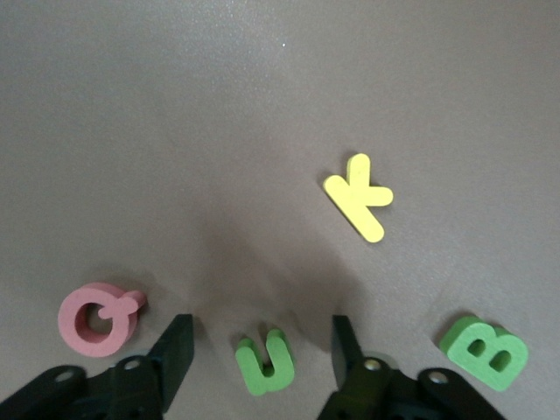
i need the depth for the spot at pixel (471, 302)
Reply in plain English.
Seen from the camera, the spot at pixel (471, 302) lies at a depth of 0.150m.
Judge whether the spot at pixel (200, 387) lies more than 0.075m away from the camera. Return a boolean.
True
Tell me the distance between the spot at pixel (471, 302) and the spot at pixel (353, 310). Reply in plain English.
The actual distance between the spot at pixel (471, 302) and the spot at pixel (353, 310) is close to 0.053m.
